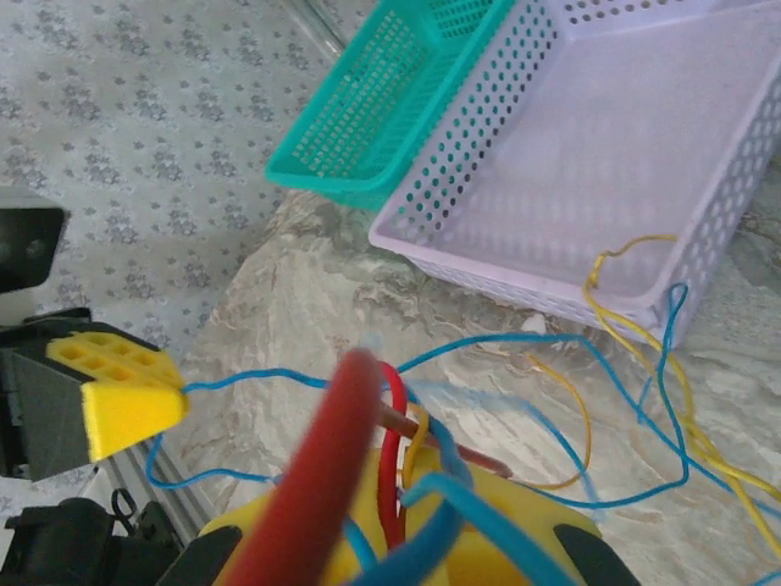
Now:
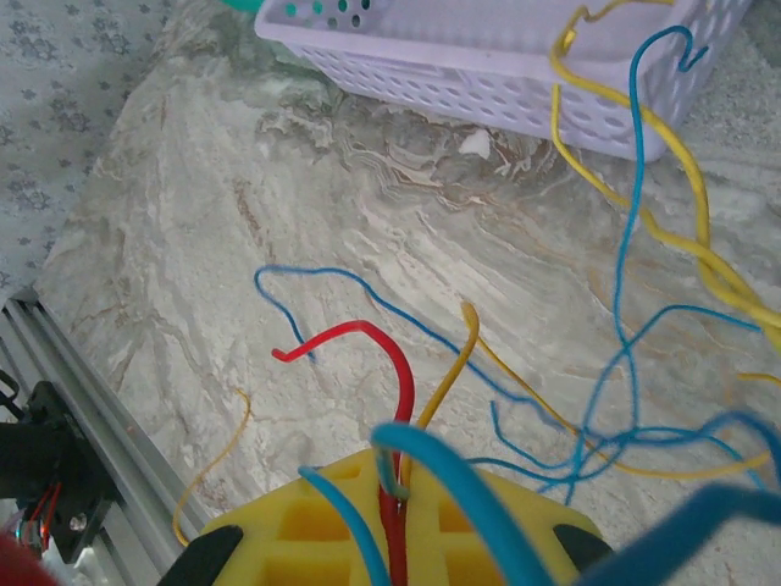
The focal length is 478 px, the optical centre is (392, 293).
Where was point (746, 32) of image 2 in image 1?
[730, 258]
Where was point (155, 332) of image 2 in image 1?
[260, 463]
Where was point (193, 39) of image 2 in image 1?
[301, 222]
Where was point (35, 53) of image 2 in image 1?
[182, 230]
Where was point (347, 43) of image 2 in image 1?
[438, 259]
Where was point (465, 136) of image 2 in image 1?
[526, 317]
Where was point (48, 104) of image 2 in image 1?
[183, 267]
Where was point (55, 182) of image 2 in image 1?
[176, 327]
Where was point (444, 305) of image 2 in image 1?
[514, 453]
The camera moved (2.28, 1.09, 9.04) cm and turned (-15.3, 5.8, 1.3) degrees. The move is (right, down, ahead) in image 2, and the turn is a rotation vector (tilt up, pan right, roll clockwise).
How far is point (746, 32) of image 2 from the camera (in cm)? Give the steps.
In image 1: (730, 258)
Lens distortion: small
Without the rotation = (730, 258) rotated by (15.3, -5.8, -1.3) degrees = (676, 123)
Disparity in y = 123 - 32 = 91 px
Pixels from centre = 123 - 293 = -170 px
Depth = (focal length * move down - pixels from centre * move ahead) / disparity = (478 * 1.09 - (-170) * 9.04) / 91 = (521.02 - (-1536.8)) / 91 = 2057.82 / 91 = 22.6 cm
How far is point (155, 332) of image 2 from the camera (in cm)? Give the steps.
In image 1: (260, 463)
Lens distortion: small
Without the rotation = (260, 463) rotated by (15.3, -5.8, -1.3) degrees = (218, 335)
Disparity in x = 218 - 155 = 63 px
Pixels from centre = 218 - 392 = -174 px
Depth = (focal length * move right - pixels from centre * move ahead) / disparity = (478 * 2.28 - (-174) * 9.04) / 63 = (1089.84 - (-1572.96)) / 63 = 2662.8 / 63 = 42.3 cm
